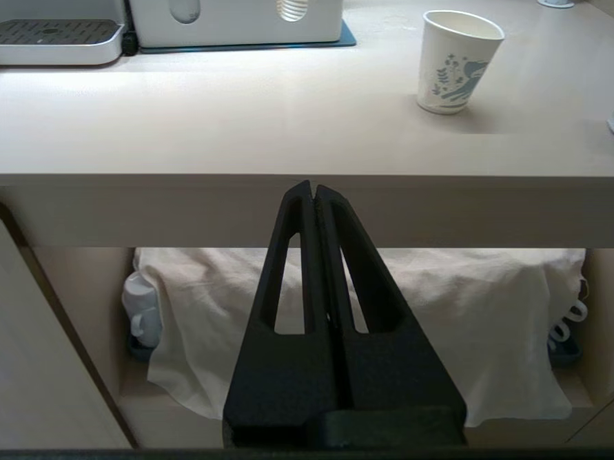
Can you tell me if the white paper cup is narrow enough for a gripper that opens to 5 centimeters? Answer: no
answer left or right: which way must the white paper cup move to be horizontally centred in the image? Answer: left
